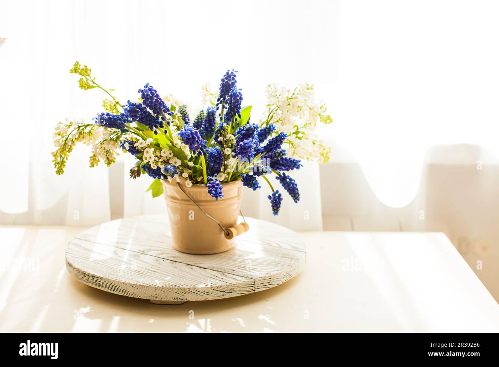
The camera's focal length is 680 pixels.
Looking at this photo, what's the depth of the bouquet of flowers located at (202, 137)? Depth: 88cm.
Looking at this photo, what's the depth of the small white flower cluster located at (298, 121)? Depth: 92cm.
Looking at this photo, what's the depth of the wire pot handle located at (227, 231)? Depth: 87cm.
